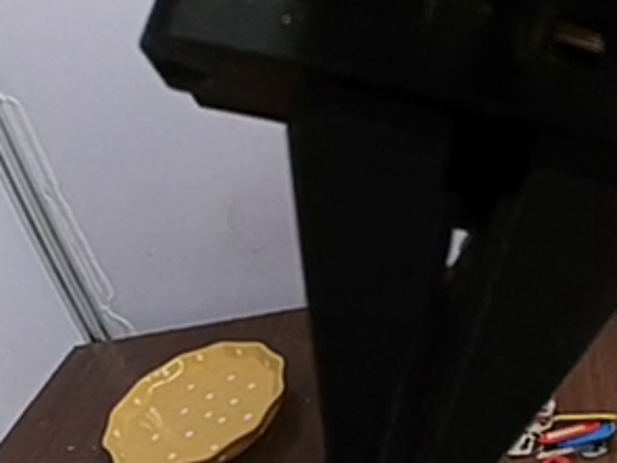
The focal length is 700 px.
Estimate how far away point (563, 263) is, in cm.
8.0
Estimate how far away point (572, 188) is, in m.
0.08
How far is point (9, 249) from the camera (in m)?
0.84
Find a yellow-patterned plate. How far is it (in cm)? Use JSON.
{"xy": [190, 416], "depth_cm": 67.4}
